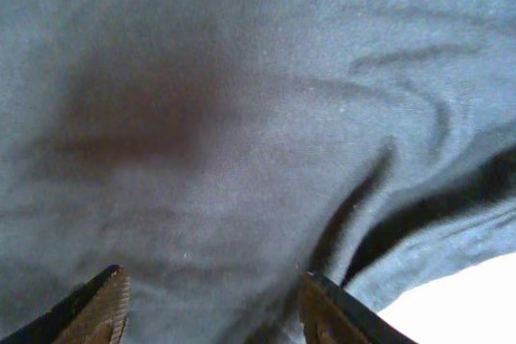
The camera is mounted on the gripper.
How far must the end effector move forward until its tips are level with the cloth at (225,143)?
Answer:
0.046 m
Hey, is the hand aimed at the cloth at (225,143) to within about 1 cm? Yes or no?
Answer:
No
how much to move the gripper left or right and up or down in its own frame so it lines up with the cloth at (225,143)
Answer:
Right: 0.004 m, up: 0.028 m
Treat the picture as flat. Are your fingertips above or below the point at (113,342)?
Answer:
Above
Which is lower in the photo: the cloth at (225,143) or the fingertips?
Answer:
The fingertips
